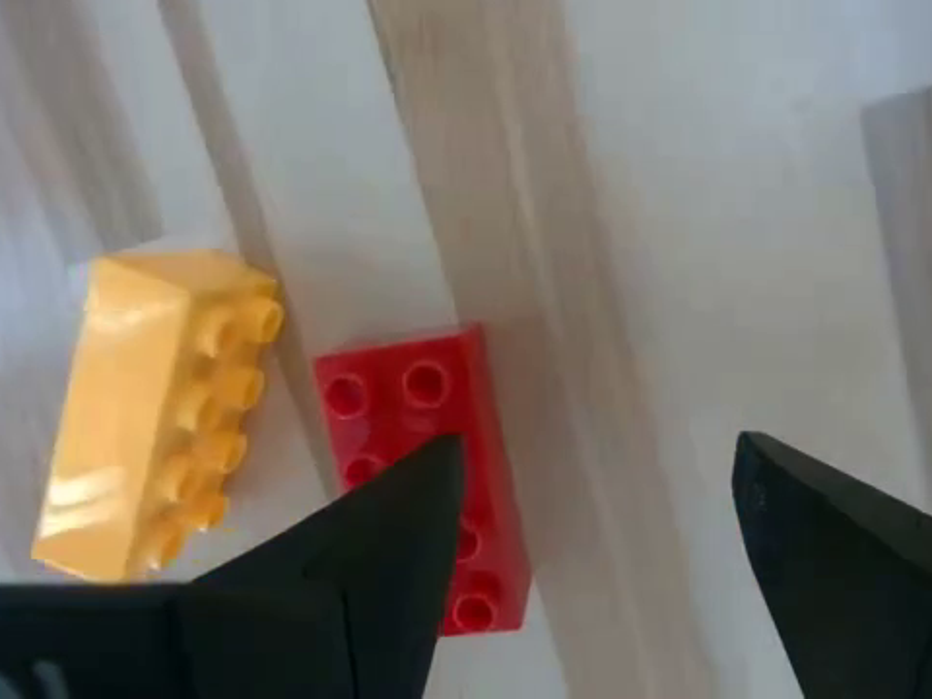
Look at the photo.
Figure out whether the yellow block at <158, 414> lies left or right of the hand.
left
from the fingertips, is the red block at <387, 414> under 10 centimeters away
yes
